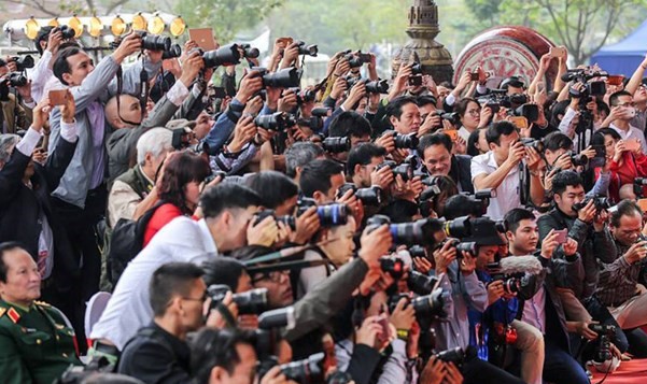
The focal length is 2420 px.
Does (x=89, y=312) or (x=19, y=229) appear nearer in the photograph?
(x=89, y=312)

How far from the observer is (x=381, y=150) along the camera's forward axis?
11873mm

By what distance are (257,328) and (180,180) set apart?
248 cm

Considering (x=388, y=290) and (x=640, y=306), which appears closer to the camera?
(x=388, y=290)

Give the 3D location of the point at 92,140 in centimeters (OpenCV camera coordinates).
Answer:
(-120, -27, 1258)

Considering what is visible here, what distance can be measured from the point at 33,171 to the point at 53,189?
0.99 feet

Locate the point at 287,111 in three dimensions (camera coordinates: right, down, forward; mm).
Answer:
(-193, -439, 13154)

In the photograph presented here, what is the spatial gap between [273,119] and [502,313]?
176 cm

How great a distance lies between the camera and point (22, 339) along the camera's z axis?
9268 mm

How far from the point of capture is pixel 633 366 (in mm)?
14824

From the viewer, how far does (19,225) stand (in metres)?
11.9

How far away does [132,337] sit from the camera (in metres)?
7.81

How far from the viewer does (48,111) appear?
39.1ft

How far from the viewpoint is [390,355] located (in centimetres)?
921

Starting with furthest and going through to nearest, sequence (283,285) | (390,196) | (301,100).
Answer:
(301,100) > (390,196) > (283,285)

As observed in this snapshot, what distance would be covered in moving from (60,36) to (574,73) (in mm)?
5978

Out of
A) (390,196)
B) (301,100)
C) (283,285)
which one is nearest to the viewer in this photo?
(283,285)

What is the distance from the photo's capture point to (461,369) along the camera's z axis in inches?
453

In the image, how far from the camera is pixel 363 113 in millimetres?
15368

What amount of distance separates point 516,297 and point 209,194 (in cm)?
390

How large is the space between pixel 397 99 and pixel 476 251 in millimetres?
3687

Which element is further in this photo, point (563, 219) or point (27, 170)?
point (563, 219)

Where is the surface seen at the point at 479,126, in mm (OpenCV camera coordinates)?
(1063, -447, 16482)
